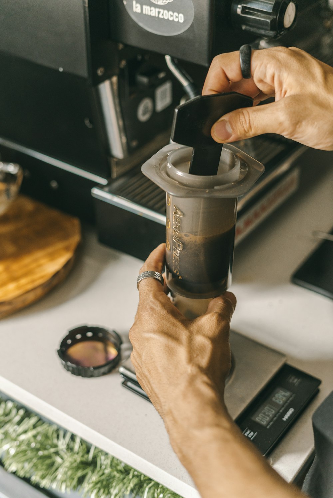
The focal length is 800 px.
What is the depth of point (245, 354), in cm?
72.8
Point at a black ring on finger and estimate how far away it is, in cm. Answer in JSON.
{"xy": [245, 60], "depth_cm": 62.3}
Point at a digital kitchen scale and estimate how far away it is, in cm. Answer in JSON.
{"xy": [257, 391], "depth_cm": 69.6}
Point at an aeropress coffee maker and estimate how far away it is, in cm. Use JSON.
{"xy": [201, 200], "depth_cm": 59.7}
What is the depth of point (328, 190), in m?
0.99
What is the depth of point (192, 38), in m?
0.68
